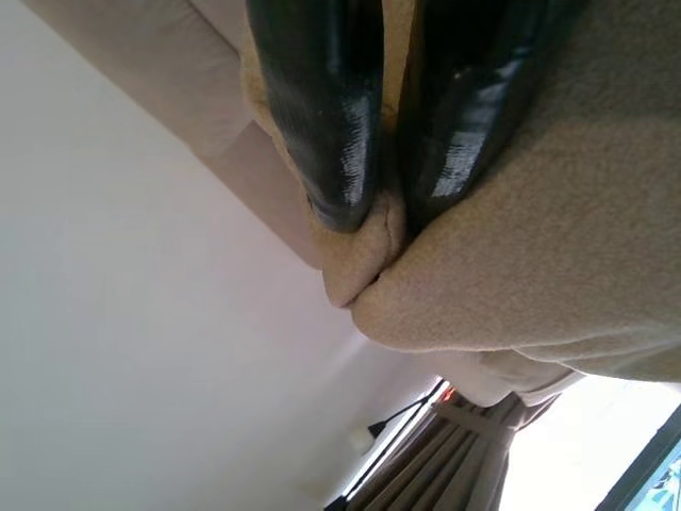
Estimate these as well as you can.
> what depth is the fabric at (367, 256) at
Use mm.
90 mm.
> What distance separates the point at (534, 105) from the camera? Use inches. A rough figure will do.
3 in.
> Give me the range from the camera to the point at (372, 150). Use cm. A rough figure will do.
7 cm.
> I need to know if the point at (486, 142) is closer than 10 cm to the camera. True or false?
True.
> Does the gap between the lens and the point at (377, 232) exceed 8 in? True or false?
False.
